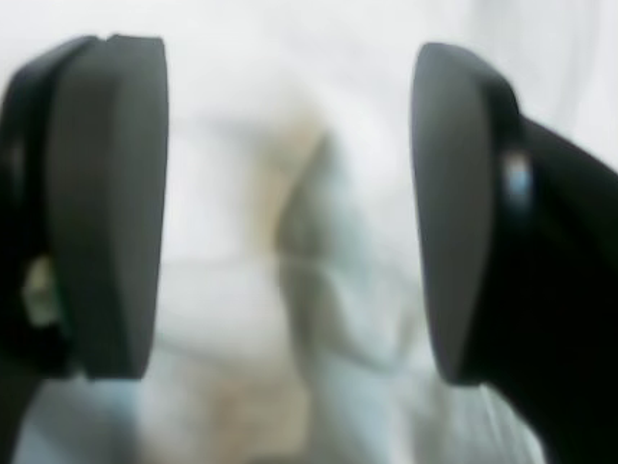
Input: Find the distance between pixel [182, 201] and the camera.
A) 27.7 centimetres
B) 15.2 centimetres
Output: B
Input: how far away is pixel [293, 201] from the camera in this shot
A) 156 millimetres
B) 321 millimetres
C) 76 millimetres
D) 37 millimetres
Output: A
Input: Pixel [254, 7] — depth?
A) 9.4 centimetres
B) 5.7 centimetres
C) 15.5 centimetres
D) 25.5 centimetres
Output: C
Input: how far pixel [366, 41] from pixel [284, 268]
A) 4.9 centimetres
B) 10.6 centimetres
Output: A
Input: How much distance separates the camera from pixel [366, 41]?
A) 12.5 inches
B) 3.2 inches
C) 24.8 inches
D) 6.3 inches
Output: D
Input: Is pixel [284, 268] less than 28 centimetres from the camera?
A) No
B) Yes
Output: B
